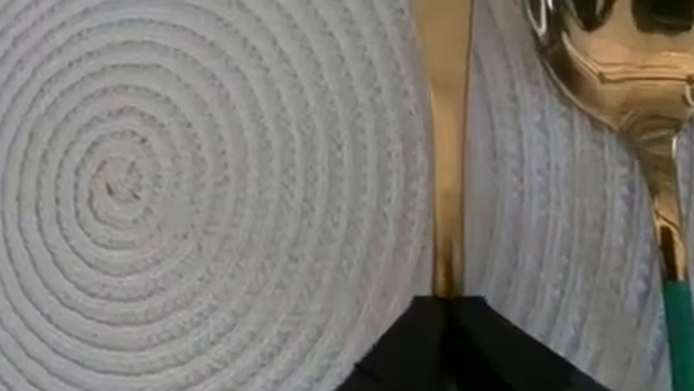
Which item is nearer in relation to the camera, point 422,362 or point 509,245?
point 422,362

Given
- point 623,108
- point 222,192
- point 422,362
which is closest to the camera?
point 422,362

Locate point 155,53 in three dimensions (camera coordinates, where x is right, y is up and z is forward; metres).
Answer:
(-0.049, 0.036, 0.152)

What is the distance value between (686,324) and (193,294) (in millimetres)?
108

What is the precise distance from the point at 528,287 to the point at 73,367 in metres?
0.117

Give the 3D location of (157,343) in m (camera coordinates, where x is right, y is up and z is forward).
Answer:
(-0.047, -0.037, 0.141)

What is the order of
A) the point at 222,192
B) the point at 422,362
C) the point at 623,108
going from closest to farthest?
the point at 422,362
the point at 623,108
the point at 222,192

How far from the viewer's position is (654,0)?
97 millimetres

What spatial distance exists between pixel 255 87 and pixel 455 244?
2.42 inches

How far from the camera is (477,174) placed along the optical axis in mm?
116

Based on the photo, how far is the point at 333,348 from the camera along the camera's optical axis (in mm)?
123

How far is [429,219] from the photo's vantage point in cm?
12.0

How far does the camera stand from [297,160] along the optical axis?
5.20 inches

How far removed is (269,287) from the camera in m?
0.132

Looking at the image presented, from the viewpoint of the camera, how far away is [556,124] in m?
0.112

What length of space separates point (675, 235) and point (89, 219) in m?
0.139

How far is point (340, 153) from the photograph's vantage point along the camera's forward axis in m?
0.128

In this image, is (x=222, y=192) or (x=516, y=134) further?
(x=222, y=192)

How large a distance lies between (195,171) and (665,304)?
109mm

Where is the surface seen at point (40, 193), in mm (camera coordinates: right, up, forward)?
(-83, 0, 161)

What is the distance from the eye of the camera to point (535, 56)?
114mm

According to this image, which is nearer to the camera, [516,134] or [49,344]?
[516,134]
